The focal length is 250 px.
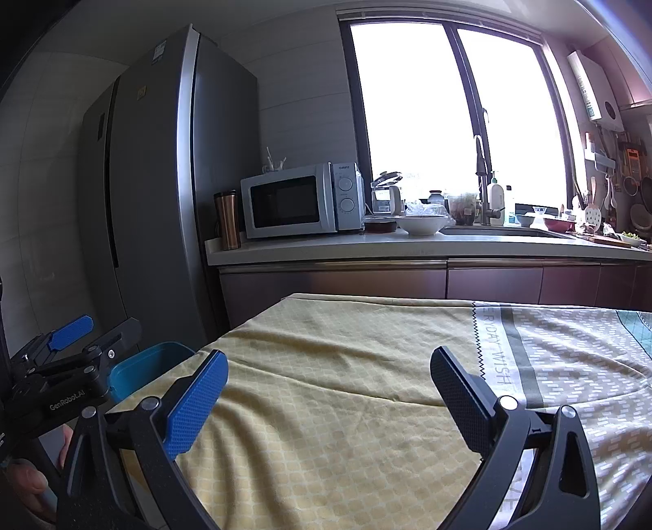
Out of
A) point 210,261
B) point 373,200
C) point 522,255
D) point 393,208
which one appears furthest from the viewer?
point 373,200

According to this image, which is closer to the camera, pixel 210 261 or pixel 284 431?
pixel 284 431

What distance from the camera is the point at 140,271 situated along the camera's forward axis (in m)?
0.771

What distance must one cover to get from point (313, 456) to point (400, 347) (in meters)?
0.193

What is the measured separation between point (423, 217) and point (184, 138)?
83.2 centimetres

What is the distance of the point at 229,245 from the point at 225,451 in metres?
0.735

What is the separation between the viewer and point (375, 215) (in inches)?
40.87

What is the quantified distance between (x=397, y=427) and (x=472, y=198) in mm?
1102

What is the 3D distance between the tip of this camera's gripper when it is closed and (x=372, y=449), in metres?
0.118

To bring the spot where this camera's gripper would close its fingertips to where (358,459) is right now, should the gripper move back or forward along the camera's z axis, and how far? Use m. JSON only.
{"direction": "forward", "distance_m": 0.036}

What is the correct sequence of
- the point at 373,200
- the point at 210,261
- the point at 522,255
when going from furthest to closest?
the point at 373,200, the point at 210,261, the point at 522,255

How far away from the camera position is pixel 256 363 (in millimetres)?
311

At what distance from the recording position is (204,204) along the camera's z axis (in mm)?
777

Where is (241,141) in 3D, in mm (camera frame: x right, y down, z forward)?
(-399, -650, 972)

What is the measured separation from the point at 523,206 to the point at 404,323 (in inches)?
49.13

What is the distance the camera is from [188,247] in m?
0.707

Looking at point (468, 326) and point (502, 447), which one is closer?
point (502, 447)

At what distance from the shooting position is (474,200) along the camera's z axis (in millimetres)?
964

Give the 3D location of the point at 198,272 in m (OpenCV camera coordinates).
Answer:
(-0.431, -0.034, 0.758)

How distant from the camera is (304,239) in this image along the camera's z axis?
827 millimetres

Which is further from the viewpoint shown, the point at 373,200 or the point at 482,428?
the point at 373,200

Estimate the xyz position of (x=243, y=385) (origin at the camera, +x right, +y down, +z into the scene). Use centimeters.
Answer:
(-9.7, 11.9, 25.9)

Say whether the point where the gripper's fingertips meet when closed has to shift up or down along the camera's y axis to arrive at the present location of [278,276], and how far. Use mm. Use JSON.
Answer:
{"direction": "up", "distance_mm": 54}

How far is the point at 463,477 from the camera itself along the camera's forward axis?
0.412 ft

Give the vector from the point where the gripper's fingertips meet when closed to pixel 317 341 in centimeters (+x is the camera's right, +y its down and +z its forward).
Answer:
(-1.6, 4.7, 21.7)

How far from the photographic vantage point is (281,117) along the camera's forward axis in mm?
1106

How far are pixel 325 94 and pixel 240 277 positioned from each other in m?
1.031
